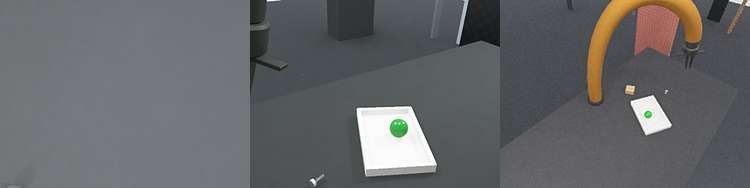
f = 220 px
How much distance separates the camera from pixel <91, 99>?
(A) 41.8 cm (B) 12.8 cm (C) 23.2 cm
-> C
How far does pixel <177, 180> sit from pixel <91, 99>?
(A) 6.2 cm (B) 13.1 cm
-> B
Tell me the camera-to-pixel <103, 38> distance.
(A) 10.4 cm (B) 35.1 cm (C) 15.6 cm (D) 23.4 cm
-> D
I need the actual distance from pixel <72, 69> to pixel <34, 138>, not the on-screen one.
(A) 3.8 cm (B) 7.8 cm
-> B
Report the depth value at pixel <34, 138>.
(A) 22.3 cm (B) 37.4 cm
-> A
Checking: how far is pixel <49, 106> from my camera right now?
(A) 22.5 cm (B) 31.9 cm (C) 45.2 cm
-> A
